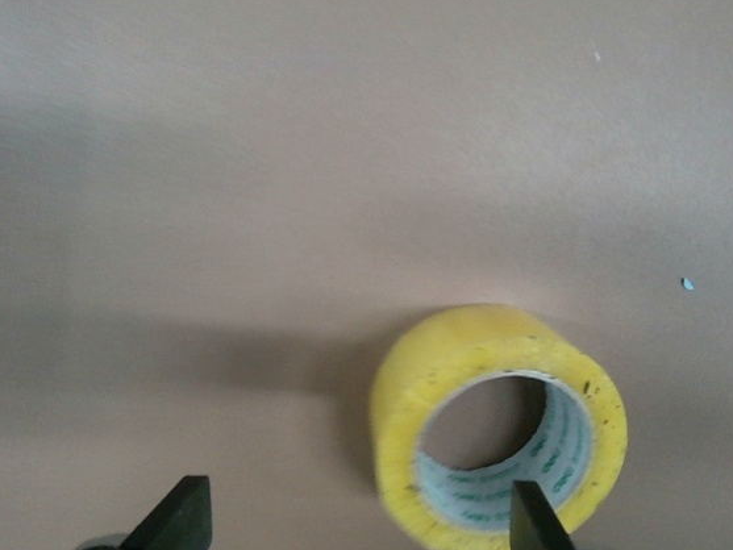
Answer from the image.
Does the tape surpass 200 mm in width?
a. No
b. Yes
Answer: a
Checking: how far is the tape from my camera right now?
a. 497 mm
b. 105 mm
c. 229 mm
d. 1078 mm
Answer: c
